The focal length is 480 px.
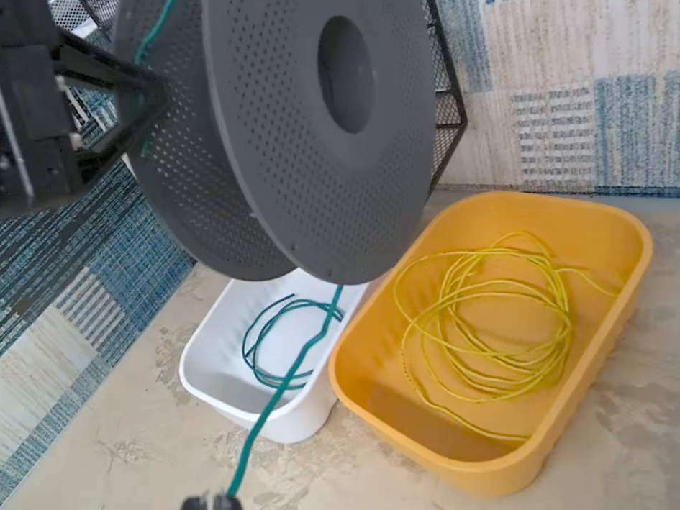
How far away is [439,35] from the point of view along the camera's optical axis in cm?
49.6

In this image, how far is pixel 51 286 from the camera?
60.1 cm

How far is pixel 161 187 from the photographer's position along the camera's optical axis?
22.6 centimetres

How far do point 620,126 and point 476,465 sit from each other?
349mm

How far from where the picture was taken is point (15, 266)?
556 mm

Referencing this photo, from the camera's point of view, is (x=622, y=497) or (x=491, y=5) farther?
(x=491, y=5)

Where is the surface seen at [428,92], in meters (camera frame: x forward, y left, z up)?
(0.322, -0.049, 0.093)

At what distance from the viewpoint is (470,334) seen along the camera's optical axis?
47.8 cm

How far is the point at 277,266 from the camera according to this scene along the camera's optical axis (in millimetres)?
267

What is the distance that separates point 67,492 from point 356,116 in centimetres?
50.7

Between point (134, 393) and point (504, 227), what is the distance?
44.8 cm

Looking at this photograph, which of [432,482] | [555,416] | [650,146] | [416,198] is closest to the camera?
[416,198]

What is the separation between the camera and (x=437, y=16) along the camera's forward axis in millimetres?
484

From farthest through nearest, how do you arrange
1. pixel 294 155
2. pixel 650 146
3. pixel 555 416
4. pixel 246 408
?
pixel 650 146 → pixel 246 408 → pixel 555 416 → pixel 294 155

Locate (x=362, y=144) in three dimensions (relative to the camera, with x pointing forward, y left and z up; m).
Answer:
(0.261, -0.008, 0.053)

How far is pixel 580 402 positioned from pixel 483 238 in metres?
0.163

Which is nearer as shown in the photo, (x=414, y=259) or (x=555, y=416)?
(x=555, y=416)

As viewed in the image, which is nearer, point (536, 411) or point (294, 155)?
point (294, 155)

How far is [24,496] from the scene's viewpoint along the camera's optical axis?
510 mm

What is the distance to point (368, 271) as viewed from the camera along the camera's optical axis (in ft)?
0.858

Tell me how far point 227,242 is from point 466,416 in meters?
0.274

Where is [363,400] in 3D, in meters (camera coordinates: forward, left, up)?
(0.453, -0.016, -0.121)

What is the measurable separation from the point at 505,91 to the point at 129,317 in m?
0.569
